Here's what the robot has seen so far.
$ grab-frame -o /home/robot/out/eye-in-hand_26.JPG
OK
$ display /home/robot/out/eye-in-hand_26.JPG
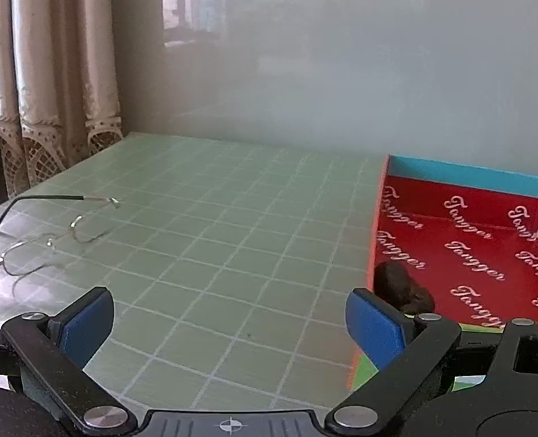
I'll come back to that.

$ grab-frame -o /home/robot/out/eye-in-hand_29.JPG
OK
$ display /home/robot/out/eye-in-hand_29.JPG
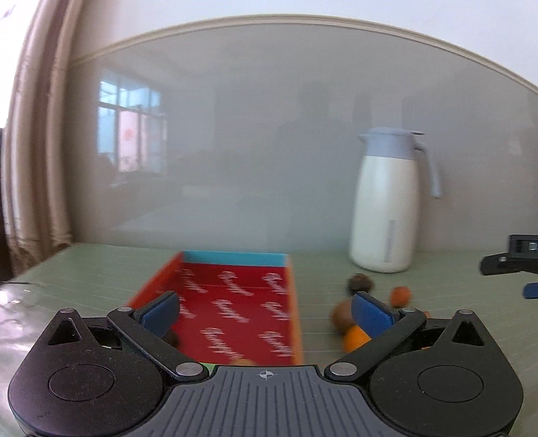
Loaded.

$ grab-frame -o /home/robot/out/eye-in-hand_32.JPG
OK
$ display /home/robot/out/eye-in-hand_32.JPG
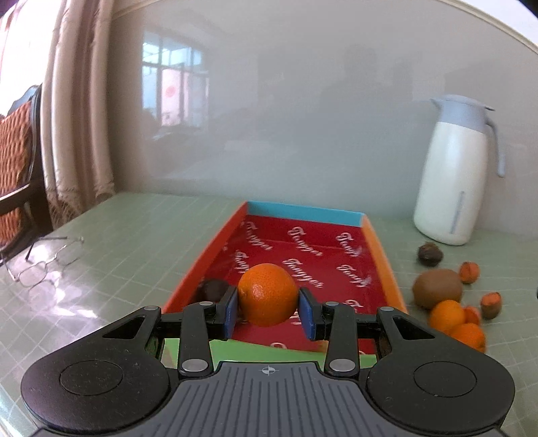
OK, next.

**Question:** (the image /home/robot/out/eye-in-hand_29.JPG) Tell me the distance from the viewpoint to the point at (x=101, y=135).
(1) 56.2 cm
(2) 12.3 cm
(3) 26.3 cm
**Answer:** 1

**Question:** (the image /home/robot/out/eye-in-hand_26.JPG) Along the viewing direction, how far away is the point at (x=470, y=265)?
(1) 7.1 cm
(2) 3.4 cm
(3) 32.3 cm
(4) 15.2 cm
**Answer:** 3

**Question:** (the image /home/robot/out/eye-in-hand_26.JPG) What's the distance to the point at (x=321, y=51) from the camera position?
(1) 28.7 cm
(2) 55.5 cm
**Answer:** 2

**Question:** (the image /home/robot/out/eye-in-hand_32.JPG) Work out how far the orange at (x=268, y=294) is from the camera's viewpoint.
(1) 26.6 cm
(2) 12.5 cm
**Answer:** 2

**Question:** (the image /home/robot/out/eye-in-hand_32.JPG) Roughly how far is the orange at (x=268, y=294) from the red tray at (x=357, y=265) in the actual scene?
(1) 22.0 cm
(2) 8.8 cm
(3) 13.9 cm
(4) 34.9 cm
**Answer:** 1

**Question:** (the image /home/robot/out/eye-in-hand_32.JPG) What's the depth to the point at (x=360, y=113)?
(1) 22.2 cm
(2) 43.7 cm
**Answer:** 2

